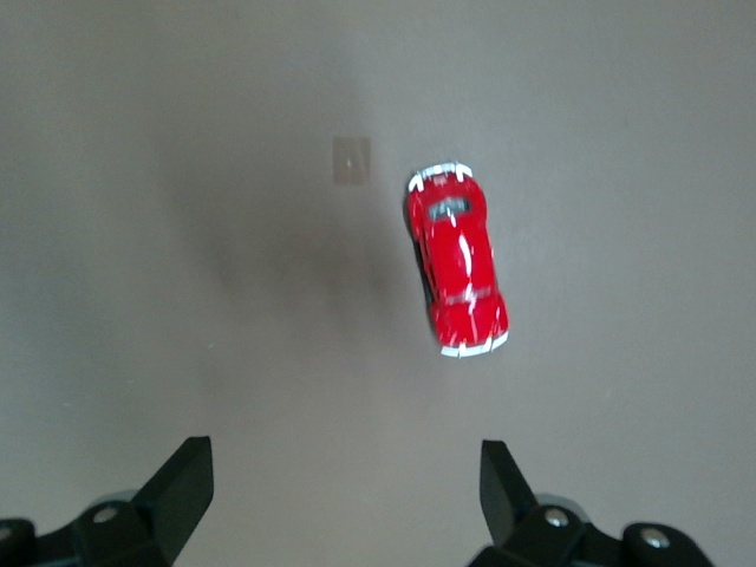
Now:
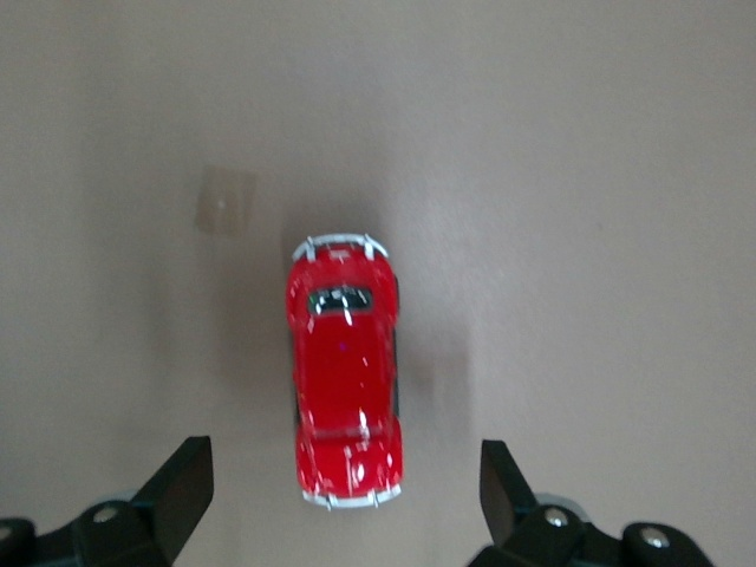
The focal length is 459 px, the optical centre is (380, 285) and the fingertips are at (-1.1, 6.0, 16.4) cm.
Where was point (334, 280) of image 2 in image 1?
[439, 199]
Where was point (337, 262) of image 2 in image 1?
[439, 186]
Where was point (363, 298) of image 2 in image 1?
[460, 207]
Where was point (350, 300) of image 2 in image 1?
[452, 211]
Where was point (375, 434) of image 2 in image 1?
[486, 295]
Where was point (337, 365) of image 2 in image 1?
[452, 254]
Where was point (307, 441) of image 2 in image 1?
[441, 309]
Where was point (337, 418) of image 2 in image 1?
[460, 288]
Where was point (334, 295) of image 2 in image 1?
[441, 210]
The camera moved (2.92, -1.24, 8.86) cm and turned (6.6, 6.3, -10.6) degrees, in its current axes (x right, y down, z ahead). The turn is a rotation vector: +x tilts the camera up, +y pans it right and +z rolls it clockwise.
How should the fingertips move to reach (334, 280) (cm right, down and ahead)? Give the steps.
Same point in image 1: (439, 199)
Lens distortion: small
Corrected for the turn = (439, 199) rotated by (-6.6, -6.3, 10.6) degrees = (398, 260)
Disparity in x = 398 - 334 = 64 px
Pixels from centre = 398 - 380 = 18 px
Depth = (focal length * move right - pixels from centre * move ahead) / disparity = (459 * 2.92 - 18 * 8.86) / 64 = (1340.28 - 159.48) / 64 = 1180.8 / 64 = 18.4 cm
Right of the camera = (x - centre x) * depth / focal length = (334 - 380) * 18.4 / 459 = -1.8 cm
Down from the camera = (y - centre y) * depth / focal length = (280 - 285) * 18.4 / 459 = -0.2 cm
Offset = (right, down, depth) - fingertips = (-1.8, -0.2, 18.4) - (-1.1, 6.0, 16.4) = (-0.7, -6.2, 2.0) cm
Between the fingers? no
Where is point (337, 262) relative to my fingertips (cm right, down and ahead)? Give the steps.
Same point in image 1: (439, 186)
Lens distortion: small
Corrected for the turn = (439, 186) rotated by (-6.6, -6.3, 10.6) degrees = (400, 248)
Disparity in x = 400 - 337 = 63 px
Pixels from centre = 400 - 380 = 20 px
Depth = (focal length * move right - pixels from centre * move ahead) / disparity = (459 * 2.92 - 20 * 8.86) / 63 = (1340.28 - 177.2) / 63 = 1163.08 / 63 = 18.5 cm
Right of the camera = (x - centre x) * depth / focal length = (337 - 380) * 18.5 / 459 = -1.7 cm
Down from the camera = (y - centre y) * depth / focal length = (262 - 285) * 18.5 / 459 = -0.9 cm
Offset = (right, down, depth) - fingertips = (-1.7, -0.9, 18.5) - (-1.1, 6.0, 16.4) = (-0.6, -6.9, 2.1) cm
Between the fingers? no
